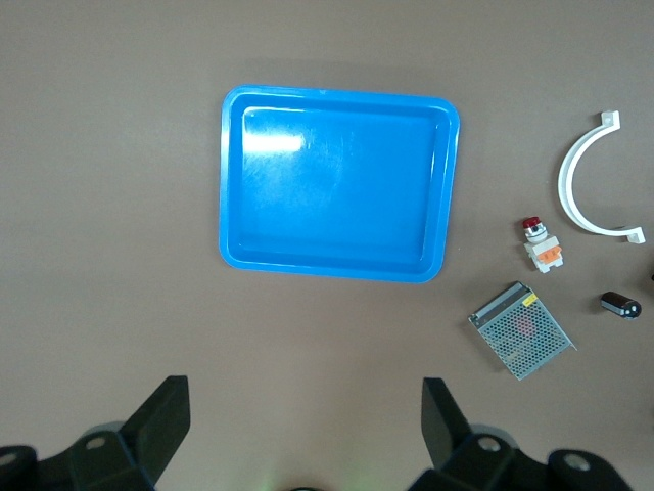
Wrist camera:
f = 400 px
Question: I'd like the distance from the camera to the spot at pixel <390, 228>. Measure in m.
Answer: 0.607 m.

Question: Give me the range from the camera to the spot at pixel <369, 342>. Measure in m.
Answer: 0.644 m.

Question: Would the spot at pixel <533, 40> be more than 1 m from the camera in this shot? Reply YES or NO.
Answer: NO.

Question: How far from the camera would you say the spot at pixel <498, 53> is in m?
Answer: 0.556 m.

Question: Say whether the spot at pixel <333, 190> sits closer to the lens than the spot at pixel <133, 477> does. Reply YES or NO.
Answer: NO.

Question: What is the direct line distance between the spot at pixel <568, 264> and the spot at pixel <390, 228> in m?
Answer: 0.283 m.

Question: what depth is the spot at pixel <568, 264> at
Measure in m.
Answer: 0.610 m.

